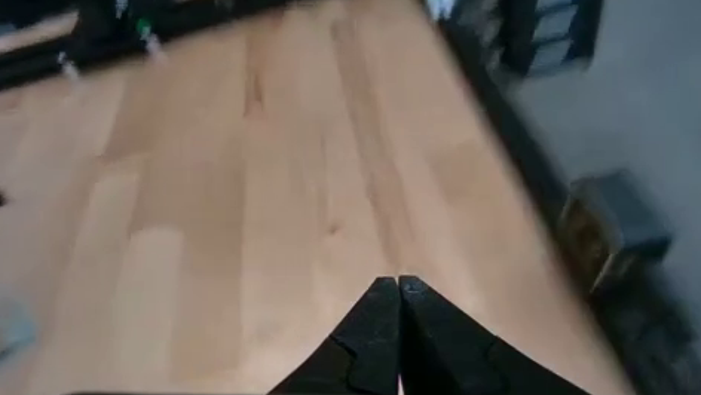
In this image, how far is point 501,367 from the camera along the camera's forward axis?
64mm

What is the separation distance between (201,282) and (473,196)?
7.54 inches

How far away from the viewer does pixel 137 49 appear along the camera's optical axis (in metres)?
0.567

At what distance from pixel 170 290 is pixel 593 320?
259mm

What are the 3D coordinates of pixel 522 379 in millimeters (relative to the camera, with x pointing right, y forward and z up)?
(22, 61, -23)

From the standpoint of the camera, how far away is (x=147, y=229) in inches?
14.36

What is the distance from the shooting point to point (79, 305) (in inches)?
12.90

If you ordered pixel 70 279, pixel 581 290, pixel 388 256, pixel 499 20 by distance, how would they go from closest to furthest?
1. pixel 581 290
2. pixel 388 256
3. pixel 70 279
4. pixel 499 20

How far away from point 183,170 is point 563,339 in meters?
0.313

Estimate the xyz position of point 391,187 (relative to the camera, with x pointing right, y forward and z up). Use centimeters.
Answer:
(2.9, 34.4, 0.7)

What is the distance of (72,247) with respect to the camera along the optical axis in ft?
1.212

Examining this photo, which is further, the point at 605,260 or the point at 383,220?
the point at 383,220

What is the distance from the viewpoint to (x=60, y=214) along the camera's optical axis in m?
0.400

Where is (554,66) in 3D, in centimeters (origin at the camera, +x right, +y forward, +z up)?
(27.4, 65.8, 17.6)

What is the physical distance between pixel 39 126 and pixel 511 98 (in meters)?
0.476

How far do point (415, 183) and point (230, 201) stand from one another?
0.461 feet

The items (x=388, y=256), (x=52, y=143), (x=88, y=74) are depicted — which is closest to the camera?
(x=388, y=256)

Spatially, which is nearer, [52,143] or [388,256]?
[388,256]

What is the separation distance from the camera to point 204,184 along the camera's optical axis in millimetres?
387

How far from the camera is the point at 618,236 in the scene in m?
0.218

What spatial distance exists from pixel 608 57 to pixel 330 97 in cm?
163.3

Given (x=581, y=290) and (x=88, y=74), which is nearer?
(x=581, y=290)

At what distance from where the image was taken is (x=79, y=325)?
31.5cm
